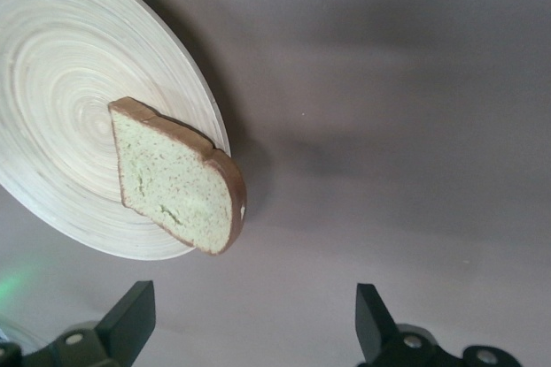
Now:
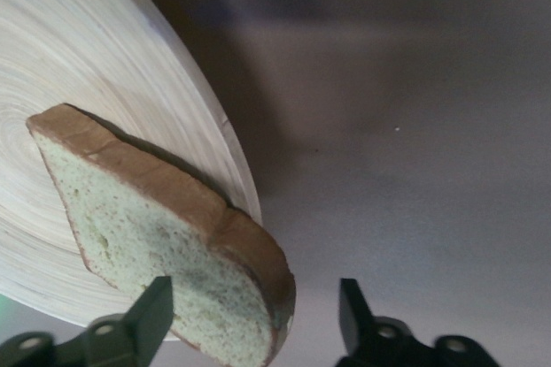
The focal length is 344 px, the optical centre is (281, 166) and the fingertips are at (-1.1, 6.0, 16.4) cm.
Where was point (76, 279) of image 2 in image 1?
[110, 219]
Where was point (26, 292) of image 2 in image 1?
[74, 229]
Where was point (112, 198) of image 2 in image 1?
[152, 145]
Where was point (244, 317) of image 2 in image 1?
[219, 205]
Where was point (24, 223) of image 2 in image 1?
[80, 178]
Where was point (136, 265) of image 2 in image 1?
[160, 189]
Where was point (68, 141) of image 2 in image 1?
[132, 113]
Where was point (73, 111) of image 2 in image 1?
[133, 101]
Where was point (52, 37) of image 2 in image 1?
[130, 61]
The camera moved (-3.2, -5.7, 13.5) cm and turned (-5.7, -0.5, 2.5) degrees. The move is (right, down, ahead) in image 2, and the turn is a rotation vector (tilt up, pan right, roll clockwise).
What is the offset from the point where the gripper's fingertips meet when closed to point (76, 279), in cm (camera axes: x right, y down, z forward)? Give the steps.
Match in image 1: (110, 219)
Lens distortion: small
With the camera's turn undone = (110, 219) rotated by (5.7, 0.5, -2.5) degrees = (117, 191)
Disparity in y = 191 - 279 = -88 px
Pixels from centre = 191 - 166 = 25 px
Depth = (focal length * move down - pixels from centre * move ahead) / disparity = (344 * (-5.7) - 25 * 13.5) / (-88) = (-1960.8 - 337.5) / (-88) = -2298.3 / (-88) = 26.1 cm
Right of the camera = (x - centre x) * depth / focal length = (76 - 281) * 26.1 / 344 = -15.6 cm
Down from the camera = (y - centre y) * depth / focal length = (279 - 166) * 26.1 / 344 = 8.6 cm
From the fingertips = (right, down, depth) - fingertips = (-15.6, 8.6, 26.1) - (-1.1, 6.0, 16.4) = (-14.5, 2.6, 9.7) cm
Between the fingers? no
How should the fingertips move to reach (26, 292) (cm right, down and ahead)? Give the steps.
Match in image 1: (74, 229)
Lens distortion: small
With the camera's turn undone = (74, 229) rotated by (5.7, 0.5, -2.5) degrees = (83, 203)
Disparity in y = 203 - 292 = -89 px
Pixels from centre = 203 - 166 = 37 px
Depth = (focal length * move down - pixels from centre * move ahead) / disparity = (344 * (-5.7) - 37 * 13.5) / (-89) = (-1960.8 - 499.5) / (-89) = -2460.3 / (-89) = 27.6 cm
Right of the camera ≈ -20.8 cm
Down from the camera ≈ 10.2 cm
From the fingertips = (right, down, depth) - fingertips = (-20.8, 10.2, 27.6) - (-1.1, 6.0, 16.4) = (-19.7, 4.2, 11.2) cm
Between the fingers? no
